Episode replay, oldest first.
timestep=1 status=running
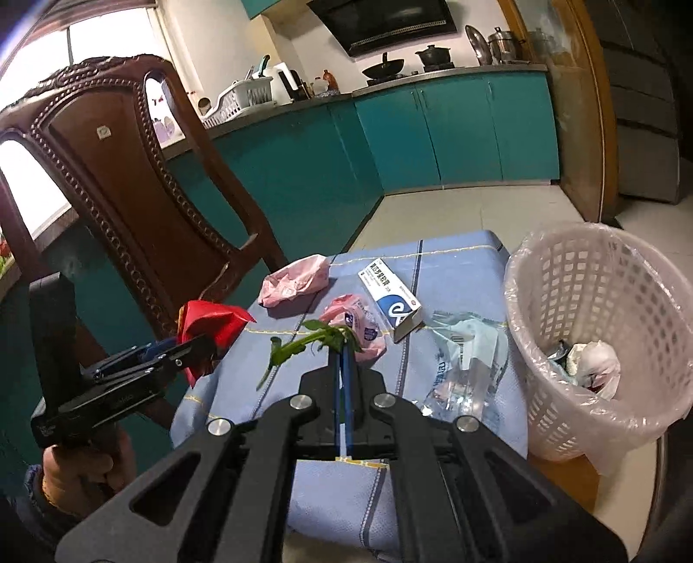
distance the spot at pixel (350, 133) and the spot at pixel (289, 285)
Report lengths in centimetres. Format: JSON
{"answer_cm": 134.1}
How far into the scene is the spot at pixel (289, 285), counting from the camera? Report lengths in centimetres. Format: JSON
{"answer_cm": 40.5}
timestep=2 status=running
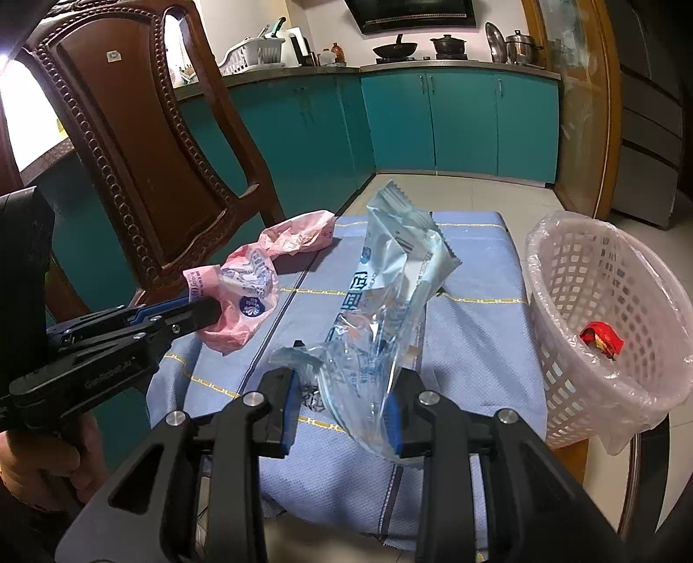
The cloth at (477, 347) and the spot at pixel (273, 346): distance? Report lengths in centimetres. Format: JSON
{"answer_cm": 20.2}
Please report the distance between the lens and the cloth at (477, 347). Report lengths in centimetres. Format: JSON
{"answer_cm": 21.7}
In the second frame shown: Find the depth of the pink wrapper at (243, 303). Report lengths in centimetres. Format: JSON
{"answer_cm": 15.4}
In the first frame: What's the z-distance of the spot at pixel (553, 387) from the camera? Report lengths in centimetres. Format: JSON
{"answer_cm": 13.4}
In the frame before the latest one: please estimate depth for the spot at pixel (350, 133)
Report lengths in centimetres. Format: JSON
{"answer_cm": 140.4}
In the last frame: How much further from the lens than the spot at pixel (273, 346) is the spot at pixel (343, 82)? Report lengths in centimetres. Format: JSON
{"answer_cm": 89.4}
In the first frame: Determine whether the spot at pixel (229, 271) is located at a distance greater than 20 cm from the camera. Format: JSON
{"answer": true}
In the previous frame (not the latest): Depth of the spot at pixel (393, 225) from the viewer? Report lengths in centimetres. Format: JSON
{"answer_cm": 144.4}
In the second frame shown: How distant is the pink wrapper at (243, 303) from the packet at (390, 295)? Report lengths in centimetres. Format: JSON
{"answer_cm": 9.5}
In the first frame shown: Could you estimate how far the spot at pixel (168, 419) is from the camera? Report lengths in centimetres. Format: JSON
{"answer_cm": 26.8}
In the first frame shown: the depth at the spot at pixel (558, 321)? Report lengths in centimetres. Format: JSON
{"answer_cm": 30.8}
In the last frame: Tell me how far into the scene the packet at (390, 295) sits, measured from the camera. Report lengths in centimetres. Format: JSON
{"answer_cm": 10.2}
